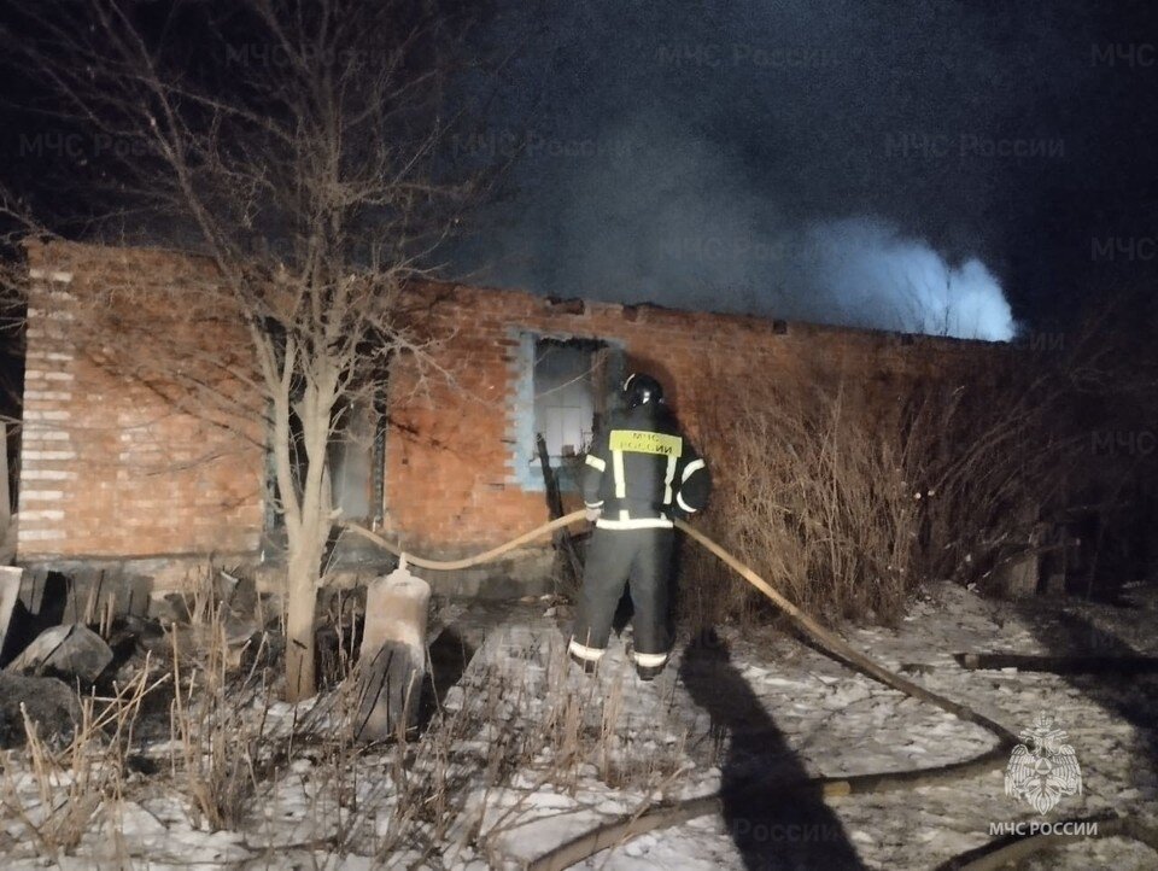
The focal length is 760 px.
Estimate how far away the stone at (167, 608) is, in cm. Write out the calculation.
Opposite edges: (149, 610), (189, 610)
Actual size ≈ 34.4 cm
Apparent size = 189 - 149 = 40 px
Distance from the camera = focal length × actual size / apparent size = 760 × 34.4 / 40 = 653.6 cm
